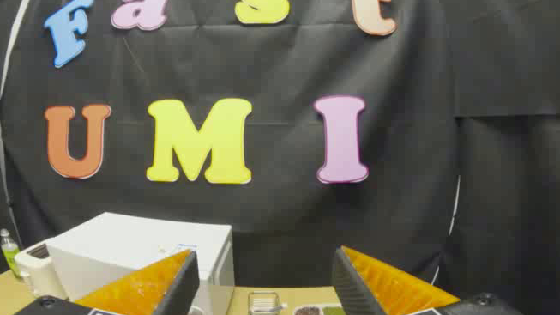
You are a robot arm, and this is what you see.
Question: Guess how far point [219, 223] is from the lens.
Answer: About 34.2 inches.

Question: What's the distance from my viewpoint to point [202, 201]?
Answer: About 33.9 inches.

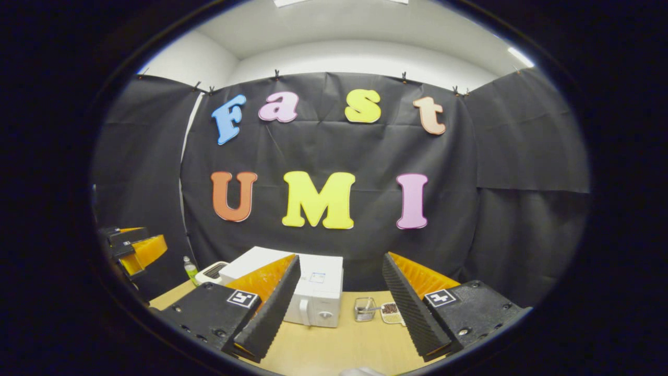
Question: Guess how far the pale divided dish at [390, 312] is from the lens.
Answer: About 19.0 inches.

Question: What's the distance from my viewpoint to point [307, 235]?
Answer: About 31.4 inches.

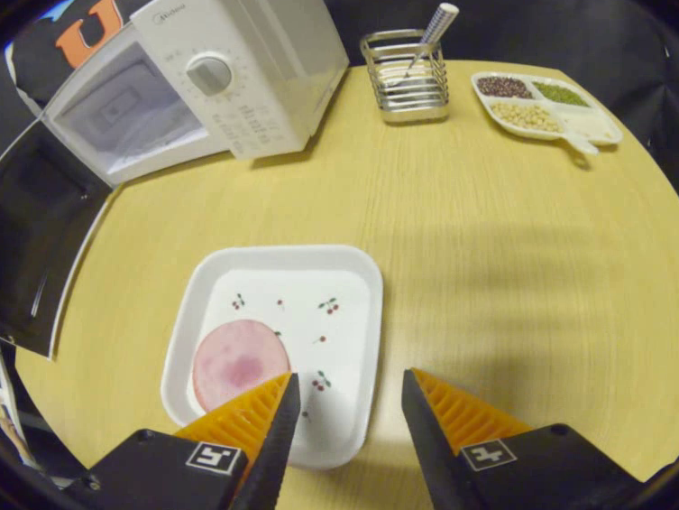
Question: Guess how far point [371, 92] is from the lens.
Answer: About 12.9 inches.

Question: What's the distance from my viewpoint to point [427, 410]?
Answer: About 3.8 inches.

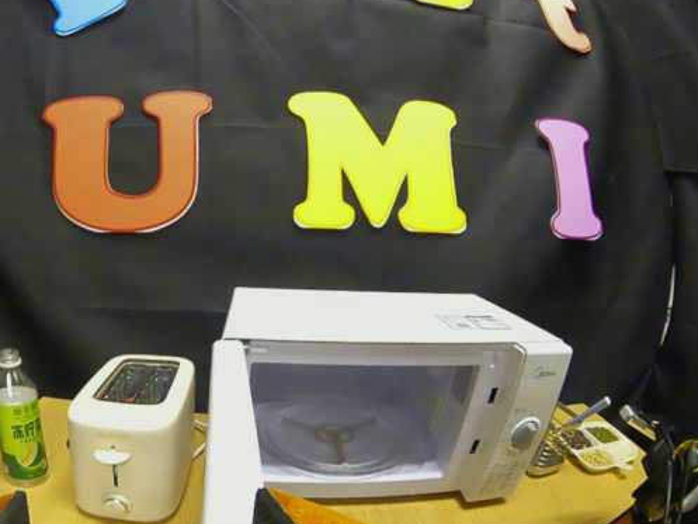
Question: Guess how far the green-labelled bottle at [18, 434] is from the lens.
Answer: About 14.1 inches.

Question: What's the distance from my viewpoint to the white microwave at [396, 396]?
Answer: About 26.7 inches.

